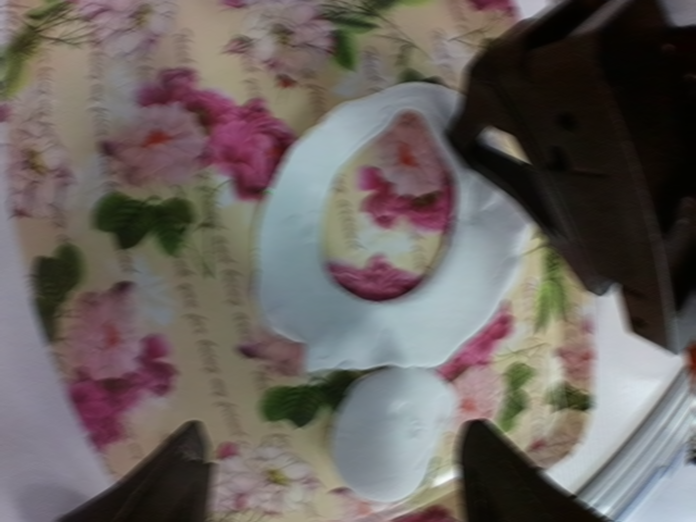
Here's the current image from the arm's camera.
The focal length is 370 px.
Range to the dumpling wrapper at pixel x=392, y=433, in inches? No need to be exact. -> about 5 in
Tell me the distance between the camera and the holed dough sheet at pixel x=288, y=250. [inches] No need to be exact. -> about 5 in
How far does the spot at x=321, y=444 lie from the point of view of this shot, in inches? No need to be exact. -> about 5 in
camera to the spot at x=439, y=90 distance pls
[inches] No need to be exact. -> about 5 in
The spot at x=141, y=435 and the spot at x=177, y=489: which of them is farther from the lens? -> the spot at x=141, y=435
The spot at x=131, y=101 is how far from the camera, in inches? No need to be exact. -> about 4 in
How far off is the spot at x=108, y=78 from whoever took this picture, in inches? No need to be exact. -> about 4 in
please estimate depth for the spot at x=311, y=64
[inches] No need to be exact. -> about 5 in
